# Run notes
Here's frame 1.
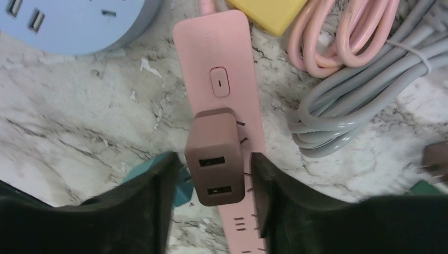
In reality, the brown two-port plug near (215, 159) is 3 cm wide.
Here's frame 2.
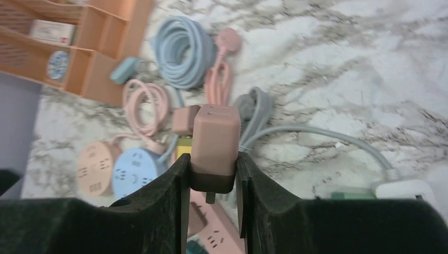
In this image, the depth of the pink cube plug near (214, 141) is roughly 12 cm.
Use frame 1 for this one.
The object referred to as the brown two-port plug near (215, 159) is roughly 6 cm long.
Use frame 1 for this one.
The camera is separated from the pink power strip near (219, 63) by 14 cm.
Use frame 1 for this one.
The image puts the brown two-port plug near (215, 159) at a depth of 11 cm.
